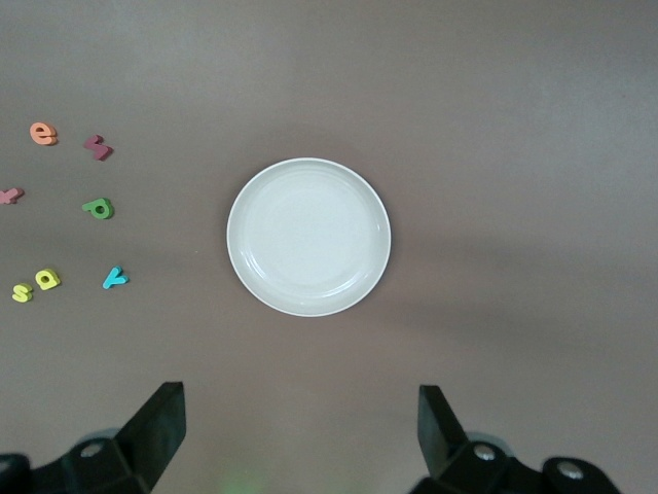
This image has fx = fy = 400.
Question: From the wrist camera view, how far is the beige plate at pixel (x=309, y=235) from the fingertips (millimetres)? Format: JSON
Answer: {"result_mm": 347}

